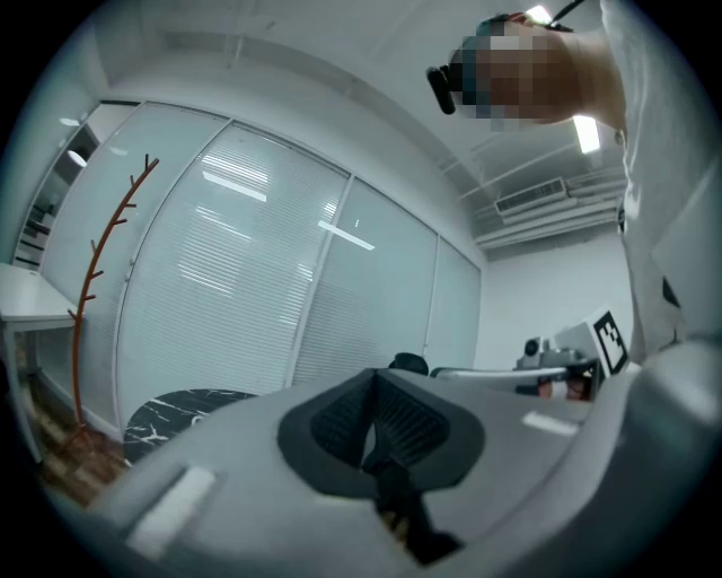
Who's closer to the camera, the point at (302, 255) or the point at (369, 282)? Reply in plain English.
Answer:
Between the point at (369, 282) and the point at (302, 255), the nearer to the camera turns out to be the point at (302, 255).
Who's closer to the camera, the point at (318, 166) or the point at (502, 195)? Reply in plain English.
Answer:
Between the point at (502, 195) and the point at (318, 166), the nearer to the camera turns out to be the point at (318, 166).
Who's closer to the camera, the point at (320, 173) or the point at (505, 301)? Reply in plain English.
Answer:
Between the point at (505, 301) and the point at (320, 173), the nearer to the camera turns out to be the point at (320, 173).
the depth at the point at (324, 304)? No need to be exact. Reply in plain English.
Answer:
From where the picture was taken, the point at (324, 304) is about 1106 mm away.
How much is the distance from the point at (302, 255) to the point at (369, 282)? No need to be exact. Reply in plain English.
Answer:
In the real scene, the point at (302, 255) and the point at (369, 282) are separated by 529 mm, point to point.
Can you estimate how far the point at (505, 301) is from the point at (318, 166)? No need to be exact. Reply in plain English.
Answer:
The straight-line distance between the point at (318, 166) and the point at (505, 301) is 2882 mm.
